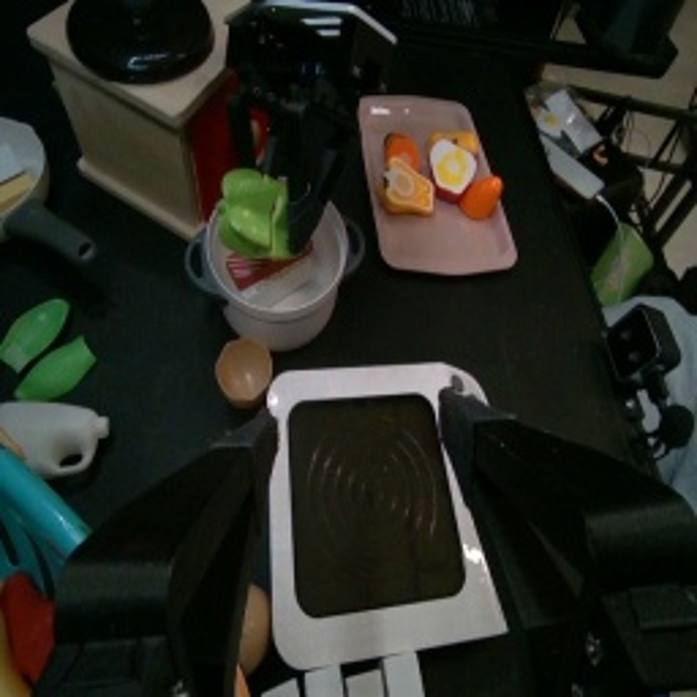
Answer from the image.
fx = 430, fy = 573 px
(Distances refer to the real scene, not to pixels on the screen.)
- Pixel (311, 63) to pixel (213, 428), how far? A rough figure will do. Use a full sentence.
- Between pixel (311, 63) and pixel (213, 428), the distance is 0.23 m.
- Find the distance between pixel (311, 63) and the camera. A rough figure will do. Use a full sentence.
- Along the camera's viewing axis, pixel (311, 63) is 0.28 m out.
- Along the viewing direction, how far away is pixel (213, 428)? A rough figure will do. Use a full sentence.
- The z-distance from the camera to pixel (213, 428) is 0.36 m.
